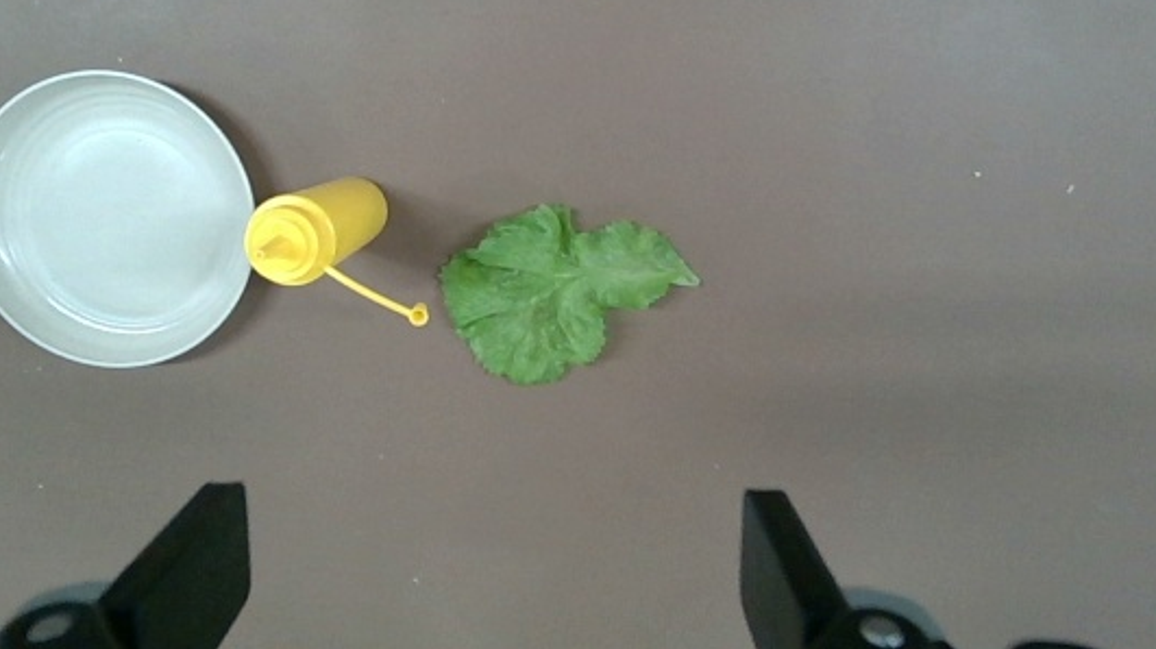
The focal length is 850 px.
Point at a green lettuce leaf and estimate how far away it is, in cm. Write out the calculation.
Pixel: (532, 295)
Edges: (471, 344), (635, 225)
Size in the image = sqrt((635 - 471)**2 + (344 - 225)**2) = 203 px
Actual size ~ 13.7 cm
Distance from the camera = focal length * actual size / size in the image = 850 * 13.7 / 203 = 57.4 cm
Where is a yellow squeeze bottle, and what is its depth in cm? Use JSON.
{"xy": [303, 231], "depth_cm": 42.1}
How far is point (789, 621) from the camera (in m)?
0.118
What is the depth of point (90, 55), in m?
0.564
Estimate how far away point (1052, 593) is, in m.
0.596
